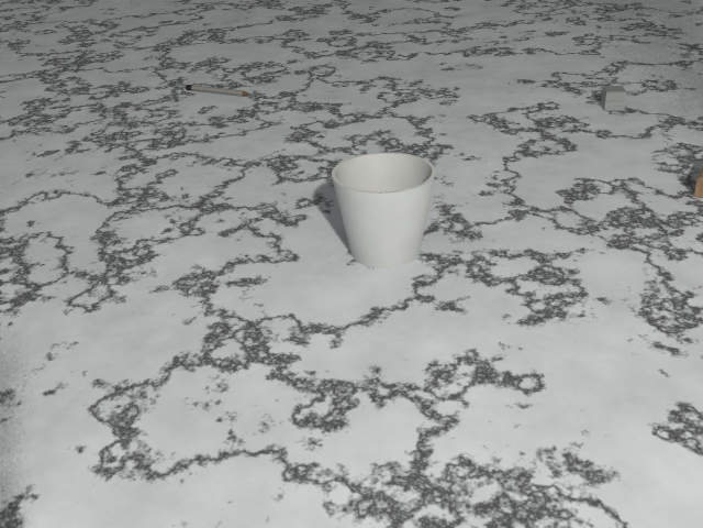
Give me the direct distance from the pencil at (216, 90) to the cup at (385, 216). A rough figure will do. -> 577 millimeters
distance camera point (332, 386)
A rough figure will do. -> 539 millimeters
the depth at point (379, 160)? A rough figure will do. -> 703 millimeters
So how far away from us is the cup at (385, 216) in this picture? A rough figure will do. -> 641 millimeters
Depth-wise, which is further back, the block at (613, 98) or point (296, 315)? -> The block at (613, 98)
